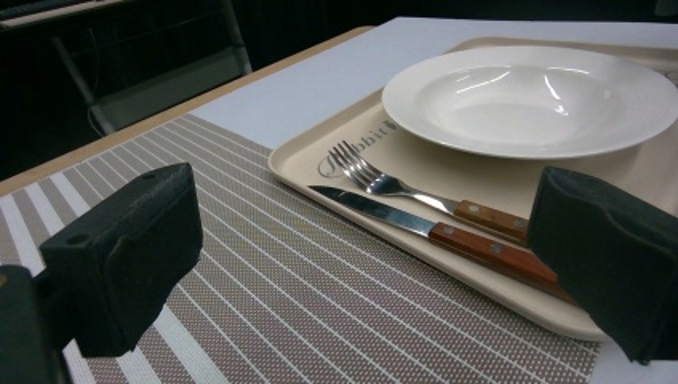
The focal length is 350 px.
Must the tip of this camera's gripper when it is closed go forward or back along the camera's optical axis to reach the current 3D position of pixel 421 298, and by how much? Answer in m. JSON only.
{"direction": "forward", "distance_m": 0.070}

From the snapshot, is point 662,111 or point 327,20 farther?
point 327,20

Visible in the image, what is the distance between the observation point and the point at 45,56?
4.282 feet

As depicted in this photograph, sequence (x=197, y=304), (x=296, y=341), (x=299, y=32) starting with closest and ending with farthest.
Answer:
(x=296, y=341) < (x=197, y=304) < (x=299, y=32)

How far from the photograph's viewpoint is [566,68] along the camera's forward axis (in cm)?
31.6

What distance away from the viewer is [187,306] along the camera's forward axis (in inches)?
7.70

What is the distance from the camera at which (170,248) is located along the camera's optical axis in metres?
0.076

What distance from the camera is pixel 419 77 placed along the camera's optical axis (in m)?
0.339

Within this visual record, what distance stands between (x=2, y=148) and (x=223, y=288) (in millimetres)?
1614

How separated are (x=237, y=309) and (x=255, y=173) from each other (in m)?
0.143

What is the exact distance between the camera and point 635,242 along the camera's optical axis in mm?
62

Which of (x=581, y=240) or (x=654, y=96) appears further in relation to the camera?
(x=654, y=96)

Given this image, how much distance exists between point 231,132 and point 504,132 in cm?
27.5

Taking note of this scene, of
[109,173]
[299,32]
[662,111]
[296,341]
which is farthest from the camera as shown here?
[299,32]

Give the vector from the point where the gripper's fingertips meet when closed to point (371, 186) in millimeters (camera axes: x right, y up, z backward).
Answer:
(15, 6, -149)

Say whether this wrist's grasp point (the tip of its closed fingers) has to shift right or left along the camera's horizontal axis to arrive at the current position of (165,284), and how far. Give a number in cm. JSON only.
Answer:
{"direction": "left", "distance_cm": 4.7}

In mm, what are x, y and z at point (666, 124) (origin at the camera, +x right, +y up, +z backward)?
(204, 43, -215)

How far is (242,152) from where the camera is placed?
342mm

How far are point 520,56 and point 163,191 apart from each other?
0.375m

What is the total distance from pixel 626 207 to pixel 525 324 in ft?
0.382

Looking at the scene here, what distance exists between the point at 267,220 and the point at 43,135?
160.9 cm

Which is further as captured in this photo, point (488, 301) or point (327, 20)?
point (327, 20)

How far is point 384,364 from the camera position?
15.7 centimetres

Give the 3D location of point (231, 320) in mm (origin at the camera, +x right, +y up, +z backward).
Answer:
(-58, -69, -185)

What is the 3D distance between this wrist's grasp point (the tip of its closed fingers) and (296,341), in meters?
0.098

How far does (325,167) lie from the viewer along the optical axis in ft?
0.964

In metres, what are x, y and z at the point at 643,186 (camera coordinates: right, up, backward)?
(0.197, 0.004, -0.222)
